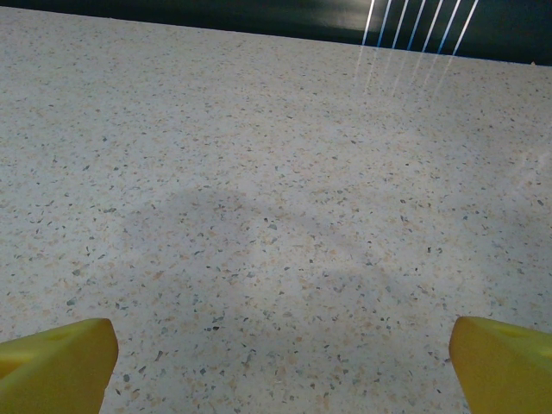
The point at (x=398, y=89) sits 12.7 inches from the camera.
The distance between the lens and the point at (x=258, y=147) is 10.1 inches.
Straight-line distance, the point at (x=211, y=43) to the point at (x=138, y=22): 4.1 inches.
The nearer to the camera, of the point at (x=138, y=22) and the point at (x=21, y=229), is the point at (x=21, y=229).
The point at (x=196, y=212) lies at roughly 8.3 inches from the camera.
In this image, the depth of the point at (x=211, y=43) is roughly 14.5 inches.
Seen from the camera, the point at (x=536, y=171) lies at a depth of 10.0 inches.
